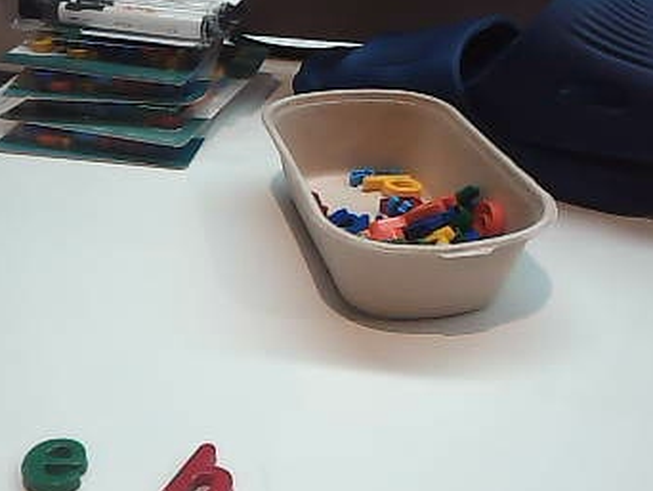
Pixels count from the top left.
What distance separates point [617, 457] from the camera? Its depth is about 13.1 inches.
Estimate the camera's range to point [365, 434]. That's 13.2 inches.
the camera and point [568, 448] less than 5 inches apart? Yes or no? No
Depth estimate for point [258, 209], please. Somewhere near 19.4 inches.
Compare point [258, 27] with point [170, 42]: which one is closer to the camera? Looks like point [170, 42].
